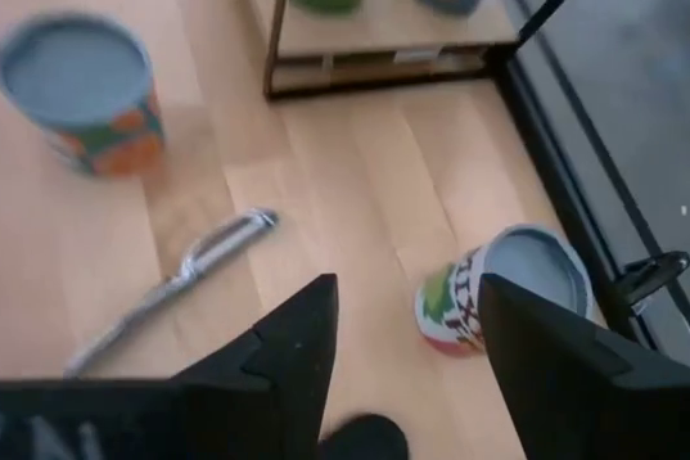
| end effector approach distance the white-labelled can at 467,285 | 10cm. |
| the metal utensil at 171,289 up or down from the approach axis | Down. |
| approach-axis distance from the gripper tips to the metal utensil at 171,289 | 10cm. |
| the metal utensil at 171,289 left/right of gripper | Left. |
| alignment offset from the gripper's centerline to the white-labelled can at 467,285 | Right: 4cm, down: 5cm. |
